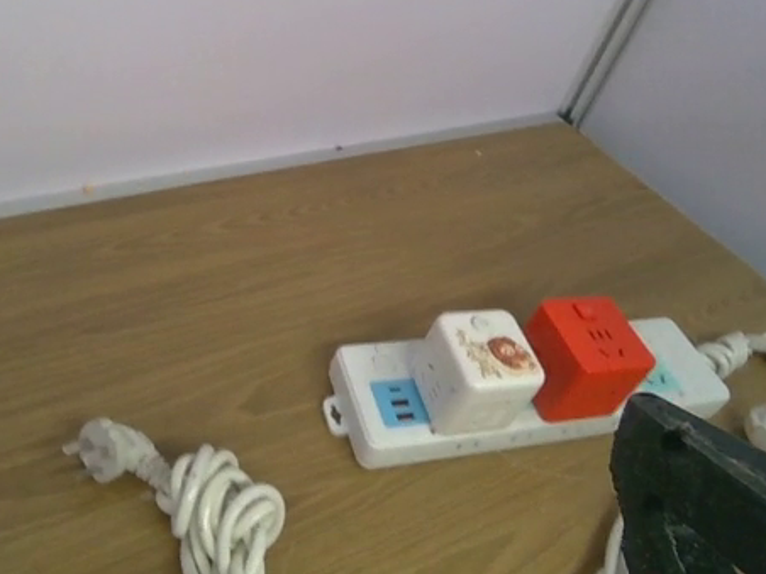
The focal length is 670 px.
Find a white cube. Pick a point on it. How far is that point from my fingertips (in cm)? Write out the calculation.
Where the fingertips would meet: pixel (295, 440), depth ≈ 9.5 cm
White cube: pixel (475, 368), depth ≈ 39.3 cm
Forward = object depth - fingertip depth = 39.3 - 9.5 = 29.8 cm
Right of the fingertips ≈ 10.9 cm
Down from the fingertips ≈ 6.4 cm
Distance = √(forward² + right² + down²) = √(29.8² + 10.9² + 6.4²) = 32.4 cm
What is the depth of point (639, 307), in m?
0.60
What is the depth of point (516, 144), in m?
0.78
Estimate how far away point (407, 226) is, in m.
0.62
